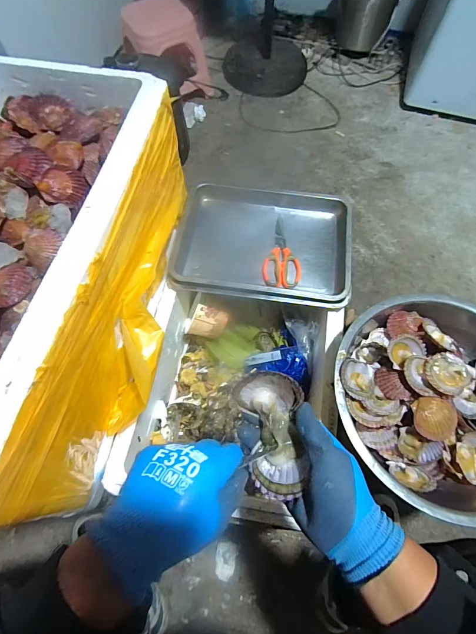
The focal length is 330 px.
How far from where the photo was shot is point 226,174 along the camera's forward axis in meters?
1.274

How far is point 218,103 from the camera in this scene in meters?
1.411

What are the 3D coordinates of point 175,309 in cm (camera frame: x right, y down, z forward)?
(-13.7, -1.5, 73.0)

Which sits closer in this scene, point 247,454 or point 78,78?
point 247,454

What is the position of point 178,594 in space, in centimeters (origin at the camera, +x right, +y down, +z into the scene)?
(-13.0, 60.6, 71.2)

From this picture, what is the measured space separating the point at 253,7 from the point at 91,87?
58.58 inches

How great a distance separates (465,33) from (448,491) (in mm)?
1533

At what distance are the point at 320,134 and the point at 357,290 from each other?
72.8 cm

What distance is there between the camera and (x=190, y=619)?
27.27 inches

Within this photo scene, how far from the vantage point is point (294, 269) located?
73.7 cm

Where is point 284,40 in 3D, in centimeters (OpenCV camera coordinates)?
(22.1, -130.9, 158.6)

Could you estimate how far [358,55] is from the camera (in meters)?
1.566

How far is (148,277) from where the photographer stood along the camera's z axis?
1.815 feet

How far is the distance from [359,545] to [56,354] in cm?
36.3

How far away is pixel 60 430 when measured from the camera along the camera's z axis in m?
0.412

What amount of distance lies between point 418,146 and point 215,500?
1.571 metres

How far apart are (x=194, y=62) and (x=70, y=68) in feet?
3.108

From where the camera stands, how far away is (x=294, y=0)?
1.617 m

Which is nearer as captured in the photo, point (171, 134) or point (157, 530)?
point (157, 530)

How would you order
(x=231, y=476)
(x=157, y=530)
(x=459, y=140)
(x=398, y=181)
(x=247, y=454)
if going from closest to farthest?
(x=157, y=530)
(x=231, y=476)
(x=247, y=454)
(x=398, y=181)
(x=459, y=140)

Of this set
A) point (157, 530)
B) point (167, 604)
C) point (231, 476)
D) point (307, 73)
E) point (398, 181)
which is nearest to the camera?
point (157, 530)

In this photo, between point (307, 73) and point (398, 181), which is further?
point (307, 73)

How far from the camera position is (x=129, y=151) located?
0.493 meters
